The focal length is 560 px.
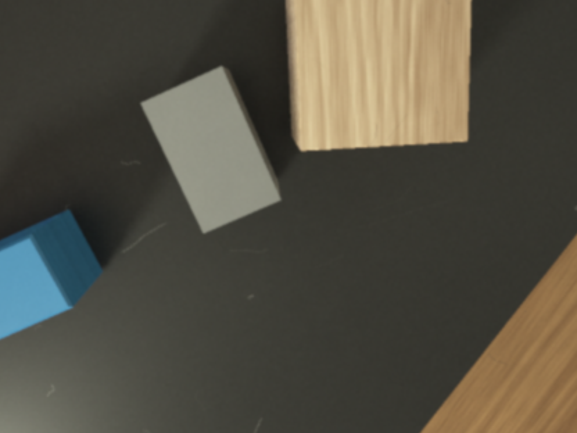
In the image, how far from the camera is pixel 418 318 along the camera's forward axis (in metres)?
0.245

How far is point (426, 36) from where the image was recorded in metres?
0.168

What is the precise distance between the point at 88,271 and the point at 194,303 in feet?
0.153

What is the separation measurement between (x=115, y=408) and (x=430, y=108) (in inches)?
7.30

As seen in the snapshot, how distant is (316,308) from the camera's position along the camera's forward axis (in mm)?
242

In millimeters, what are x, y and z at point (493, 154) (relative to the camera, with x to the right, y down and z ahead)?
(83, -25, 230)

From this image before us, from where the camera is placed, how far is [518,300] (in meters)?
0.246

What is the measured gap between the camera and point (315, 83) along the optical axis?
170mm

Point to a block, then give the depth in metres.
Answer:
(3, 289), 0.192 metres

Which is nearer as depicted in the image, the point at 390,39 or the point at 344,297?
the point at 390,39

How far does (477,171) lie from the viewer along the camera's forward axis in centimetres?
23.2

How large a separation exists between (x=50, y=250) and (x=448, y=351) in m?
0.171

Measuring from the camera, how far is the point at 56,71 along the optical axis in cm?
21.5

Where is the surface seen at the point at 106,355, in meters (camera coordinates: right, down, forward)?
(-0.080, 0.061, 0.242)

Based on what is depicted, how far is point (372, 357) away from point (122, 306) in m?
0.111

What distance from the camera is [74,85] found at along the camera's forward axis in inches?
8.51
